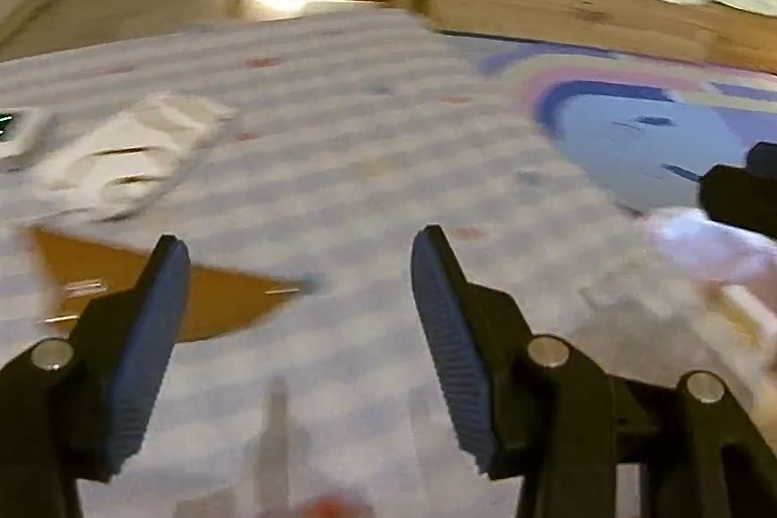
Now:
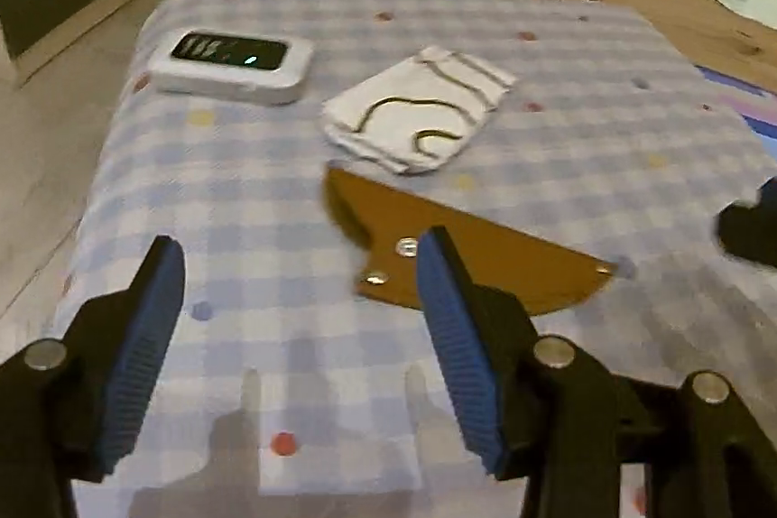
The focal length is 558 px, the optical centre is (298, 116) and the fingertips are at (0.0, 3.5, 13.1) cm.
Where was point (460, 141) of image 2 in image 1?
[164, 181]
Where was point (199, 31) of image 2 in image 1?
out of view
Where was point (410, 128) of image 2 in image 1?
[110, 178]
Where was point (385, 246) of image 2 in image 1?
[62, 290]
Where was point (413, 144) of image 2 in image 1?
[111, 193]
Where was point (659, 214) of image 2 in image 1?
[368, 223]
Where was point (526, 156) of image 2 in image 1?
[227, 186]
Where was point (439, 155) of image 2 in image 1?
[136, 199]
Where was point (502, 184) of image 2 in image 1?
[195, 218]
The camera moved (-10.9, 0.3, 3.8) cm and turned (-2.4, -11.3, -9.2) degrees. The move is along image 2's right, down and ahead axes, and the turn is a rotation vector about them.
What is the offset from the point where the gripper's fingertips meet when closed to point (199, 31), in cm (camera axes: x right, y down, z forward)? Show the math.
Same point in image 1: out of view, so can't triangulate
Estimated depth ≈ 35.7 cm
Right of the camera = (x - centre x) · depth / focal length = (199 - 298) · 35.7 / 558 = -6.3 cm
Down from the camera = (y - centre y) · depth / focal length = (31 - 116) · 35.7 / 558 = -5.4 cm
Offset = (right, down, depth) - fingertips = (-6.3, -5.4, 35.7) - (0.0, 3.5, 13.1) = (-6.3, -8.9, 22.6) cm
Between the fingers? no
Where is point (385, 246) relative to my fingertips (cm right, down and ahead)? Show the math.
Same point in image 1: (62, 290)
Lens distortion: too large to triangulate
Estimated depth ≈ 22.8 cm
Right of the camera ≈ 3.7 cm
Down from the camera ≈ 5.5 cm
Offset = (right, down, depth) - fingertips = (3.7, 5.5, 22.8) - (0.0, 3.5, 13.1) = (3.7, 2.0, 9.7) cm
Between the fingers? no
